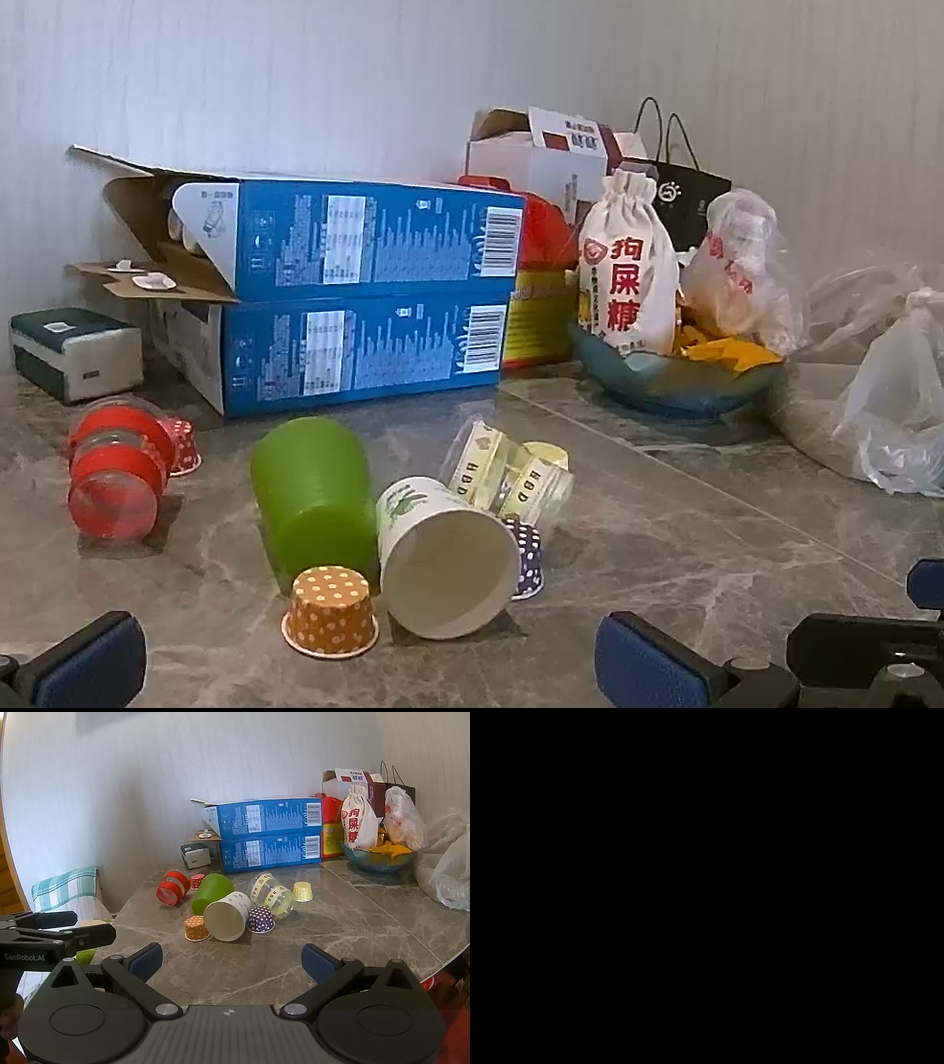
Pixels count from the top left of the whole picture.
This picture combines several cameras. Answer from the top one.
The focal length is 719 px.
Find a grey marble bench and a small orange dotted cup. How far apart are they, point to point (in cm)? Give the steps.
Grey marble bench: pixel (703, 541), depth ~ 45.9 cm
Small orange dotted cup: pixel (329, 612), depth ~ 33.3 cm
Offset in the image plane ~ 25.2 cm
Depth offset = 45.9 - 33.3 = 12.6 cm
Straight-line distance = sqrt(offset in the image plane**2 + depth offset**2) = sqrt(25.2**2 + 12.6**2) = 28.2 cm
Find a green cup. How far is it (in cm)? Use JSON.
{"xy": [314, 498], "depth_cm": 37.6}
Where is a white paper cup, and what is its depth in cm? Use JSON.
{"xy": [447, 557], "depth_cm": 34.2}
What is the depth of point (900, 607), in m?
0.383
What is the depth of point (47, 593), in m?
0.365
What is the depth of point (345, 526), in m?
0.375
